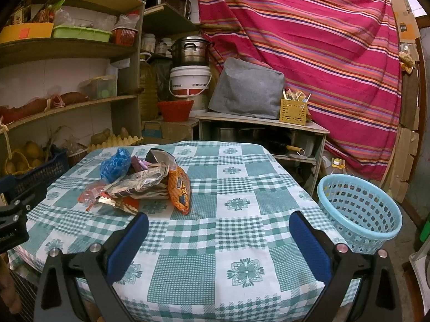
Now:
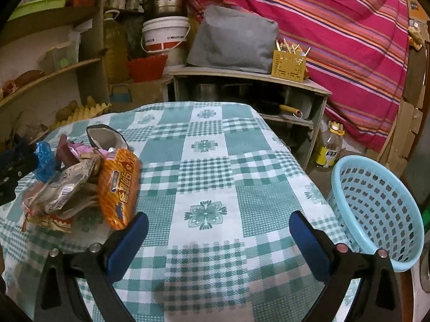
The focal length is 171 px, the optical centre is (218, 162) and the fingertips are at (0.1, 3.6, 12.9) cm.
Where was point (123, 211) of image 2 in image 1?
[186, 199]
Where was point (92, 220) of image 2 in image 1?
[157, 207]
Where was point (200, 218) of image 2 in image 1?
[234, 205]
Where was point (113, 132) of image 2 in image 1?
[169, 155]
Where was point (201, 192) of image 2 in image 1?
[233, 194]
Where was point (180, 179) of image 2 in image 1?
[218, 188]
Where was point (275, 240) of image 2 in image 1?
[279, 216]
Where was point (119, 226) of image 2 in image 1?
[183, 207]
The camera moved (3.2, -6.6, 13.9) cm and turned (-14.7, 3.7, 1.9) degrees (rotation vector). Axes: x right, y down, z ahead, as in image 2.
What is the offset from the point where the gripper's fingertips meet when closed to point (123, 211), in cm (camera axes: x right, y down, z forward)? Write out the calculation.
In image 1: (186, 199)
Lens distortion: too large to triangulate
Depth ≈ 17.1 cm
Right of the camera ≈ -11.1 cm
Down from the camera ≈ 5.8 cm
Offset = (right, down, depth) − fingertips = (-11.1, 5.8, 17.1) − (0.1, 3.6, 12.9) = (-11.2, 2.2, 4.2) cm
Between the fingers? no
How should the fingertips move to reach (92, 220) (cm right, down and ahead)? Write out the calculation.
In image 1: (157, 207)
Lens distortion: too large to triangulate
Depth ≈ 17.1 cm
Right of the camera ≈ -16.8 cm
Down from the camera ≈ 7.8 cm
Offset = (right, down, depth) − fingertips = (-16.8, 7.8, 17.1) − (0.1, 3.6, 12.9) = (-16.9, 4.2, 4.2) cm
Between the fingers? no
